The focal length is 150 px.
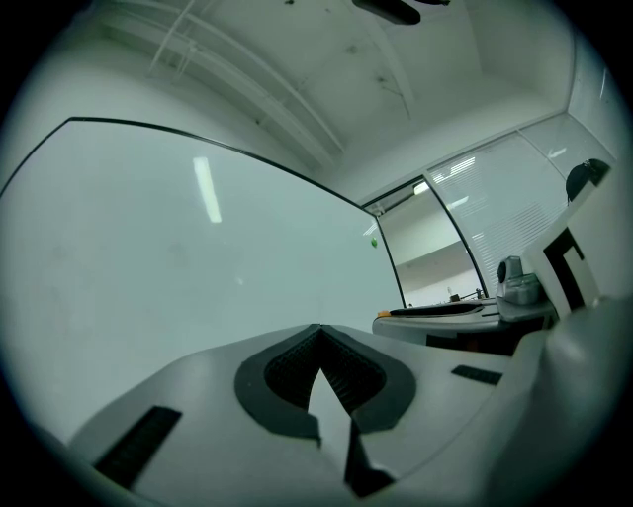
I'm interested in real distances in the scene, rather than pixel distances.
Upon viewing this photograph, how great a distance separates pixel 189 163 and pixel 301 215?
265 millimetres

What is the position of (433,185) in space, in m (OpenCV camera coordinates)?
(1.033, -0.588, 1.067)

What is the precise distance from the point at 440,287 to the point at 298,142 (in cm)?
349.9

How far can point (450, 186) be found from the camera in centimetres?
96.8

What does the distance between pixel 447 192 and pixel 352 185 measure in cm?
103.9

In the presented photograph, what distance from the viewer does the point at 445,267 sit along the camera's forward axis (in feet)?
7.676

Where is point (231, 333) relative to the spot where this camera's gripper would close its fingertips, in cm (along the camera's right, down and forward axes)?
(-12.2, 5.5, 5.8)

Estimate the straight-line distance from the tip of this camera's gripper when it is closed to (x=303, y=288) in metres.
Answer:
0.159

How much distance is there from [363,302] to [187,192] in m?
0.431

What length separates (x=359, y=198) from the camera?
5.253 feet

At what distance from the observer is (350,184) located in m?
1.730

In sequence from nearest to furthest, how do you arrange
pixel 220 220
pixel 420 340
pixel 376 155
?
pixel 420 340 → pixel 220 220 → pixel 376 155

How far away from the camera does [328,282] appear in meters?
0.308

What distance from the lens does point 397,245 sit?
287.1cm

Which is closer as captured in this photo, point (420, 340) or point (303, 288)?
point (420, 340)

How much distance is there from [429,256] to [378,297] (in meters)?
3.003

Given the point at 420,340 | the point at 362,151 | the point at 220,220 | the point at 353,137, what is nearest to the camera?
the point at 420,340

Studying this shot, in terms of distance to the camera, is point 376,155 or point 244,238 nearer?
point 244,238

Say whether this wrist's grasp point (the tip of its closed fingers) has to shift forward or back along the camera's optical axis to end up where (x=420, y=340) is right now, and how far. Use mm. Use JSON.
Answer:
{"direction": "back", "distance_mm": 31}

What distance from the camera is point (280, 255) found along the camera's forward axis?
266 mm

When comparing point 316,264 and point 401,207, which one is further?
point 401,207

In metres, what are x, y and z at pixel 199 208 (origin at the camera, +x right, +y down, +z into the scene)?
(-0.196, -0.072, 0.204)

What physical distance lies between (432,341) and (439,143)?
197.1 centimetres

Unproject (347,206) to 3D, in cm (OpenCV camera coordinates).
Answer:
(10.5, -15.8, 50.2)

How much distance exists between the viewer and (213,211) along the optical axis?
0.716 ft

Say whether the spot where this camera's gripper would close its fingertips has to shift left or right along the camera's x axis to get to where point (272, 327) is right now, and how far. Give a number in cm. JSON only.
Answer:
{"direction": "left", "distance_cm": 7.5}

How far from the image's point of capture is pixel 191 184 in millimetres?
207
